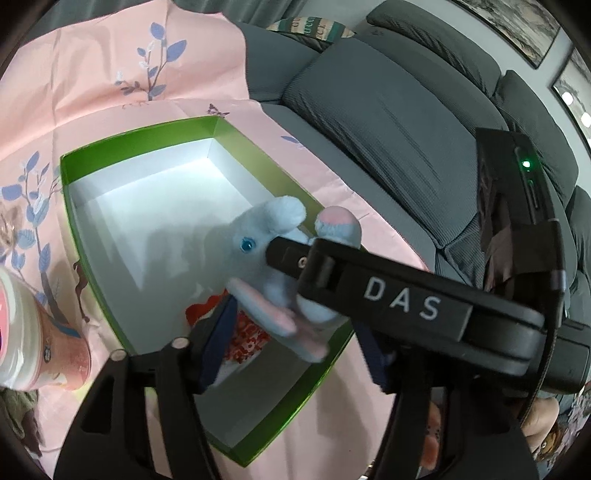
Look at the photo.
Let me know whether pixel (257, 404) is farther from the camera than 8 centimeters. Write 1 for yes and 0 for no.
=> 1
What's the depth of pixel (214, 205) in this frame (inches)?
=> About 9.6 inches from the camera.
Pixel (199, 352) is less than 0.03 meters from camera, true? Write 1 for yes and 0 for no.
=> 0
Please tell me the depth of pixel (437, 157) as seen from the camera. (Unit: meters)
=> 0.476 meters from the camera.
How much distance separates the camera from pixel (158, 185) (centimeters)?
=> About 21.9 centimeters.
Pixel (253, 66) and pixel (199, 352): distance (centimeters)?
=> That's roughly 64.4 centimeters.
